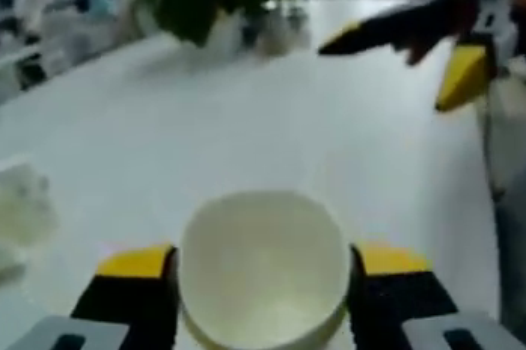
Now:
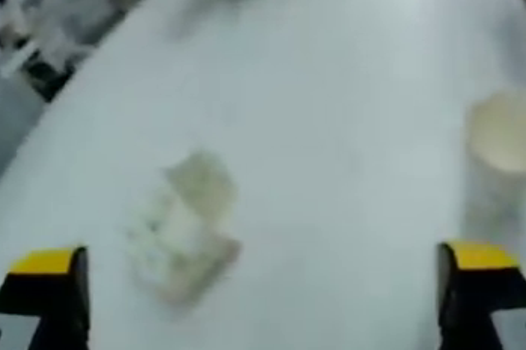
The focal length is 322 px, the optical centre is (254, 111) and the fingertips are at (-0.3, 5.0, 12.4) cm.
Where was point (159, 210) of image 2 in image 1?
out of view
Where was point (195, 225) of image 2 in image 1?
out of view
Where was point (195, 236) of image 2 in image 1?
out of view
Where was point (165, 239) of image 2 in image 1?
out of view
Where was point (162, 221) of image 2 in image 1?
out of view
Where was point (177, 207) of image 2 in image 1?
out of view
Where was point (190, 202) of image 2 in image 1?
out of view
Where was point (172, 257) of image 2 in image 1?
out of view
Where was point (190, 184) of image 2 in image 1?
[9, 195]
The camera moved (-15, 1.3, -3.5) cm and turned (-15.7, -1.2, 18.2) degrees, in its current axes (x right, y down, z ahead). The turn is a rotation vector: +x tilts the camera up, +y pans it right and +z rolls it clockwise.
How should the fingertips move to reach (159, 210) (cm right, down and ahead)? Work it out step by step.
Match in image 1: out of view, so can't triangulate
Estimated depth ≈ 29.6 cm
Right of the camera ≈ -9.3 cm
Down from the camera ≈ 9.7 cm
From the fingertips = (right, down, depth) − fingertips = (-9.3, 9.7, 29.6) − (-0.3, 5.0, 12.4) = (-9.0, 4.7, 17.2) cm
Between the fingers? no
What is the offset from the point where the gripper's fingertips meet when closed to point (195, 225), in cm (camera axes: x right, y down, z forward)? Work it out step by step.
Match in image 1: out of view, so can't triangulate
Estimated depth ≈ 26.8 cm
Right of the camera ≈ -5.2 cm
Down from the camera ≈ 10.0 cm
From the fingertips = (right, down, depth) − fingertips = (-5.2, 10.0, 26.8) − (-0.3, 5.0, 12.4) = (-4.9, 5.0, 14.4) cm
Between the fingers? no
